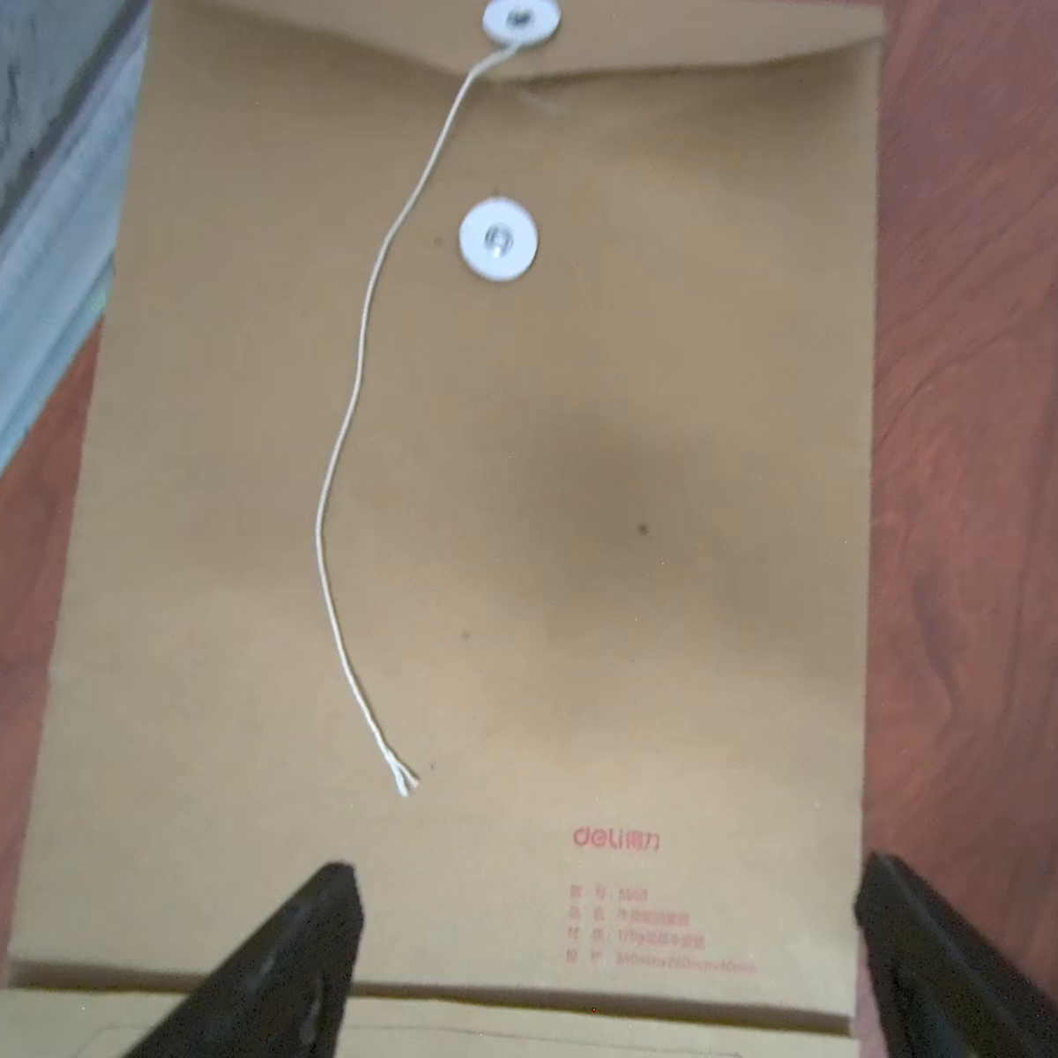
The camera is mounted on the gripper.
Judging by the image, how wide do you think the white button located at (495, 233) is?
approx. 2.5 cm

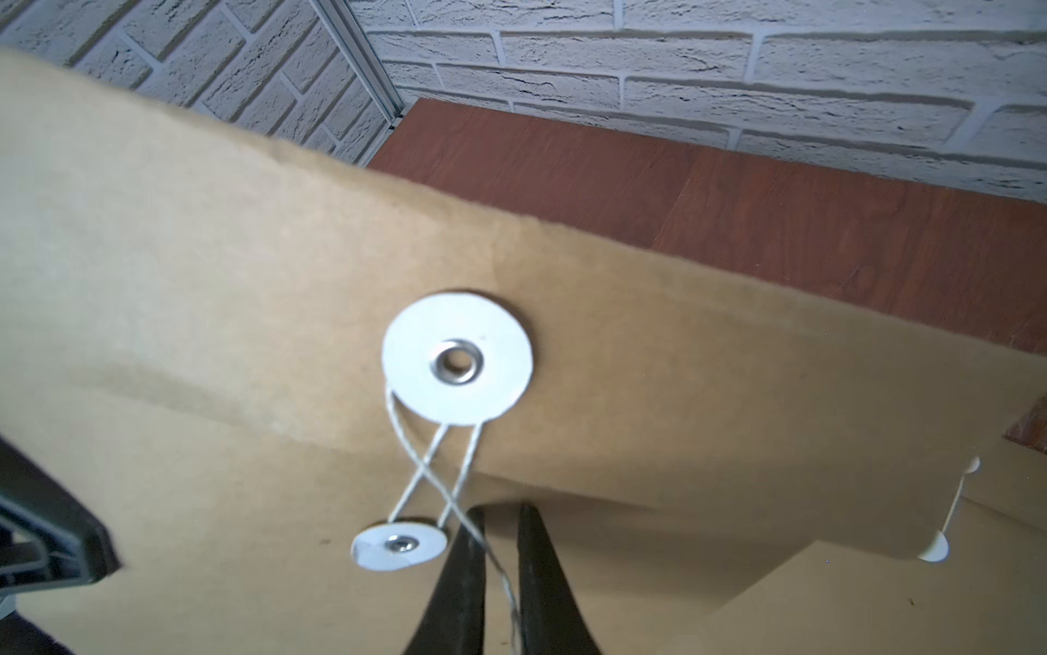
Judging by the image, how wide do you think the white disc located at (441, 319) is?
approx. 2.5 cm

